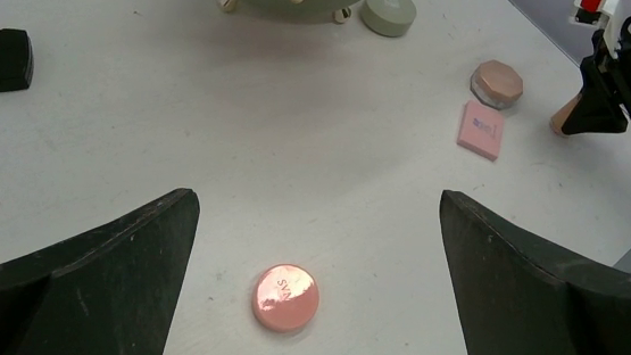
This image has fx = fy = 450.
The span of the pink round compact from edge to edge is 56 millimetres.
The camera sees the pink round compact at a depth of 373 millimetres.
